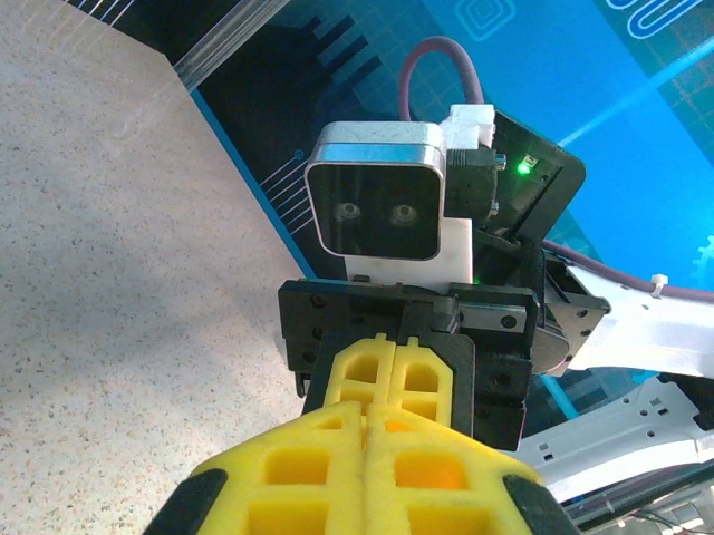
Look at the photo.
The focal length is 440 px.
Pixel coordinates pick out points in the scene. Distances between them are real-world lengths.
The estimated distance from the spot at (438,206) to the spot at (411,187) is 1 centimetre.
Measured from the camera, the spot at (312,314) is 17 centimetres away.
The range from the camera to the spot at (411,187) is 13 centimetres.
Comparing the spot at (354,444) with the spot at (438,206), the object at greater depth is the spot at (438,206).
The spot at (375,201) is at a depth of 14 centimetres.
The distance between the camera and the spot at (302,313) comes out to 17 centimetres.
The depth of the spot at (673,23) is 61 centimetres.
